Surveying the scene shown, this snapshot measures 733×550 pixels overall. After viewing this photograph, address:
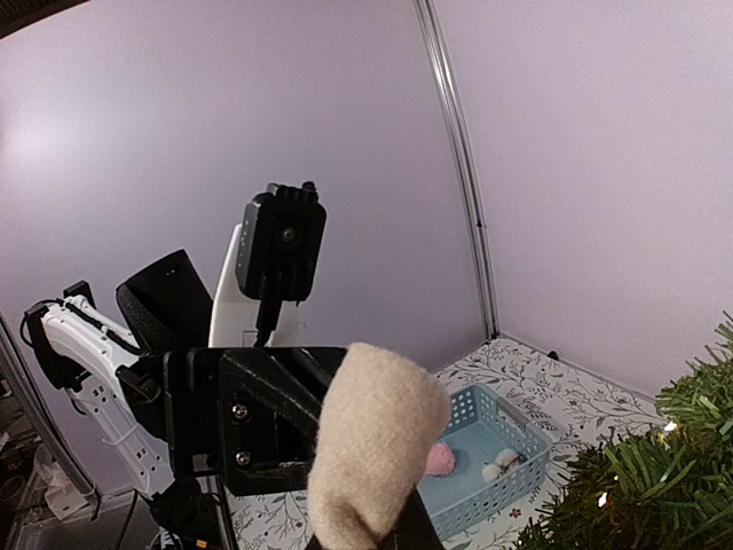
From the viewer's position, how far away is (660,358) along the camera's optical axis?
1.748 ft

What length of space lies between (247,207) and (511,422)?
542 mm

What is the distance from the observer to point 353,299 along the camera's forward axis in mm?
792

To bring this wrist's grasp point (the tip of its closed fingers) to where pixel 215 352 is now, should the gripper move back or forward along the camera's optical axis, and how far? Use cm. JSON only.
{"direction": "forward", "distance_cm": 6.6}

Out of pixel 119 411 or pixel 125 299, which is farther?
pixel 119 411

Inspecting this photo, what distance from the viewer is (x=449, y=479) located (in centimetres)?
54.4

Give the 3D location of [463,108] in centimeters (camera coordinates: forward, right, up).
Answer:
(78.6, 20.7, 36.1)

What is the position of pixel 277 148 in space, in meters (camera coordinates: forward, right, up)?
(0.673, -0.165, 0.227)

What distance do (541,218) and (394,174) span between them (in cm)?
30.9

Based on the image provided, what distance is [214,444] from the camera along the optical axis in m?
0.16

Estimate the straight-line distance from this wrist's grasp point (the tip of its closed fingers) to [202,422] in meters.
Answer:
0.10

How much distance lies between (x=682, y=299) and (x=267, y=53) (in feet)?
2.71

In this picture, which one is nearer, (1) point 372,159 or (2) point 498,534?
(2) point 498,534

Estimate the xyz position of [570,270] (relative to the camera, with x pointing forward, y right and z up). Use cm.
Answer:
(68.1, 38.8, 0.4)

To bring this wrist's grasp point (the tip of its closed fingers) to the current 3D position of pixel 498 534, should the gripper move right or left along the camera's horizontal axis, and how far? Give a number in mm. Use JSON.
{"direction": "right", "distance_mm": 175}

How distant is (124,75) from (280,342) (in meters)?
0.63

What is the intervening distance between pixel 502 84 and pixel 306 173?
414 millimetres

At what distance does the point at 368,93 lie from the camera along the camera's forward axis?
72.6 cm

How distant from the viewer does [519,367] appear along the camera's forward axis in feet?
2.54

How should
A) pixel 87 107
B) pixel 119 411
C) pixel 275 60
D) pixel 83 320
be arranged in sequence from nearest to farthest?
pixel 83 320 → pixel 119 411 → pixel 87 107 → pixel 275 60

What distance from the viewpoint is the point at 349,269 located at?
0.78m

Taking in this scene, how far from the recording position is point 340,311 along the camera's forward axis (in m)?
0.79

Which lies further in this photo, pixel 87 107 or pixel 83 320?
pixel 87 107

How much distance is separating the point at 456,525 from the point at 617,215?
0.53 meters

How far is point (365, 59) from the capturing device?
71.0cm

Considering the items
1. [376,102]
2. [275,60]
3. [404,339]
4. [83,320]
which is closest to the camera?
[83,320]

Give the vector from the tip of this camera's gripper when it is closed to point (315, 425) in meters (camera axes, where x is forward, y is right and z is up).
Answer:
(0.032, -0.019, 0.001)
